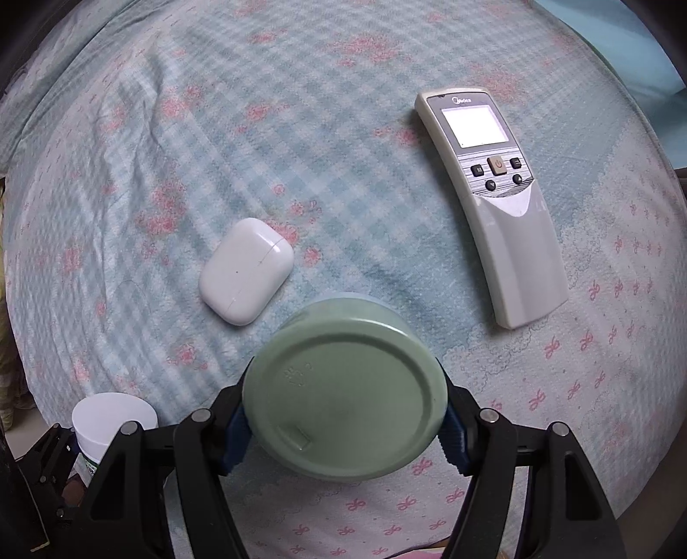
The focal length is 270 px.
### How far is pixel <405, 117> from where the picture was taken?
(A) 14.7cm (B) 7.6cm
A

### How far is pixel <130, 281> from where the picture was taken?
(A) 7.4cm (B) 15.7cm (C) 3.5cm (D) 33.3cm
B

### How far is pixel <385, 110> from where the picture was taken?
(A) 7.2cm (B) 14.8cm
B

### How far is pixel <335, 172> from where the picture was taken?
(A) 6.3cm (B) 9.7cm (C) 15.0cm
C

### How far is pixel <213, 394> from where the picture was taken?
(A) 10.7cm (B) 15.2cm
B

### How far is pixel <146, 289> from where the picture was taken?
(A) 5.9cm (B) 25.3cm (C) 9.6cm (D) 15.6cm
D

